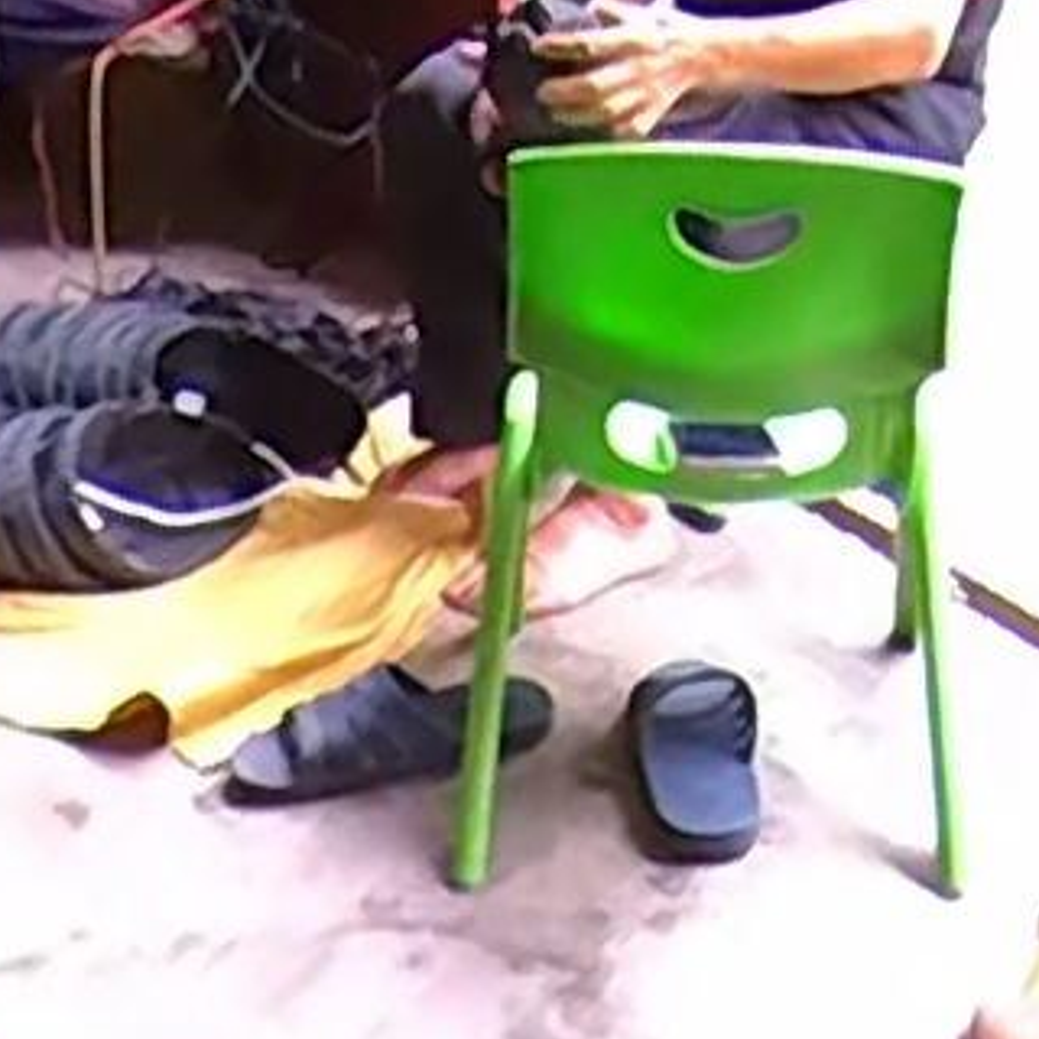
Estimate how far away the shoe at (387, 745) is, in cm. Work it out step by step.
Edges: (225, 766), (552, 700)
Actual size parallel to the image plane ≈ 25.0 cm
Size in pixels = √((552 − 225)² + (766 − 700)²) = 334 px
Focal length ≈ 1990 px
Distance = focal length × actual size / size in pixels = 1990 × 25.0 / 334 = 149.0 cm
